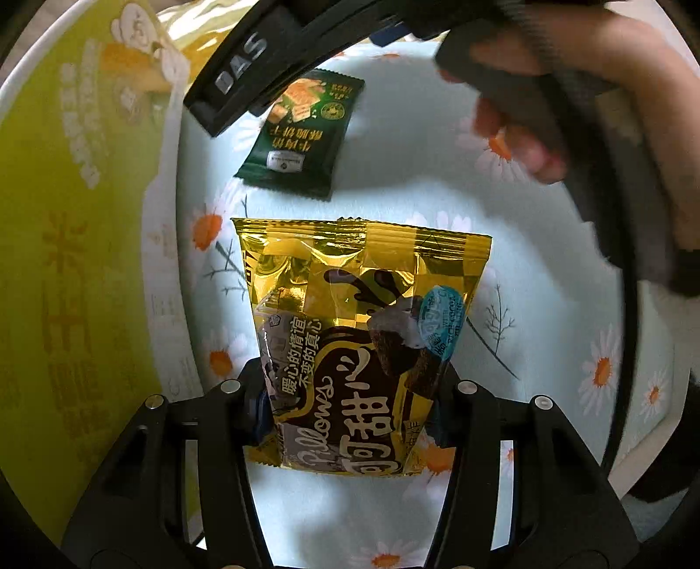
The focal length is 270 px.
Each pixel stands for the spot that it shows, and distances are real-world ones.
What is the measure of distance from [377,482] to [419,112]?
0.211 m

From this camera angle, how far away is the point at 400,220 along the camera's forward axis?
12.9 centimetres

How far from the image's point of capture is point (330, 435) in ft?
0.223

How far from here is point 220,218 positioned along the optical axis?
0.133 metres

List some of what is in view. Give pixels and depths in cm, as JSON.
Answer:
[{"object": "shiny gold-and-brown snack bag", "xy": [358, 332], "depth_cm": 6.3}]

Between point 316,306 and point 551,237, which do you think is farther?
point 551,237

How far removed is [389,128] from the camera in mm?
138

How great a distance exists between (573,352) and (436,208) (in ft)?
0.397

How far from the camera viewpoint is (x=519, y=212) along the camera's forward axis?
0.417 feet

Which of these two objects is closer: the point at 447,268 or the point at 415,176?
the point at 447,268

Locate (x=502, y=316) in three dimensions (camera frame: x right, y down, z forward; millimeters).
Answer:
(77, 24, 119)

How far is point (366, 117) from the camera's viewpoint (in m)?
0.140

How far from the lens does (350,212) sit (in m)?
0.130

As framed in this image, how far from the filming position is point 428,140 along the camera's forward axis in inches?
5.35

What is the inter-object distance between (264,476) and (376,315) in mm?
126

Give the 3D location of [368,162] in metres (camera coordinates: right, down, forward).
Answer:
(0.010, -0.057, 0.134)

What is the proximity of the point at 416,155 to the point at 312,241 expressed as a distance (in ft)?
0.337

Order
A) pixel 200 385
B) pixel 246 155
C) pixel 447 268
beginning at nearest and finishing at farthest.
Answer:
1. pixel 447 268
2. pixel 200 385
3. pixel 246 155
